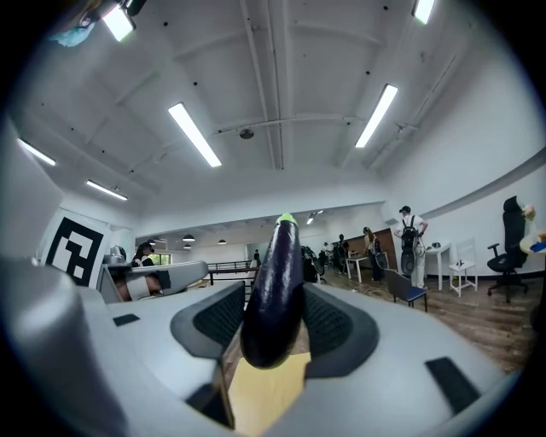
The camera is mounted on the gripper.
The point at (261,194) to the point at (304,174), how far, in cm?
A string stretched from the point at (261,194) to the point at (304,174) would measure 127.9 centimeters.
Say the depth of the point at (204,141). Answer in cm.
The point at (204,141) has a depth from the camera of 158.5 centimeters.
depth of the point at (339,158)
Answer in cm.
The distance between the lens and the point at (339,158) is 315.0 centimeters.
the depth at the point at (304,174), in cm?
The distance from the camera to the point at (304,174) is 334.9 centimeters.
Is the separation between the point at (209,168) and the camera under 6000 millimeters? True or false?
true
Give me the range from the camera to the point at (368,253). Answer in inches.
The estimated depth of the point at (368,253) from the camera is 133.2 inches.
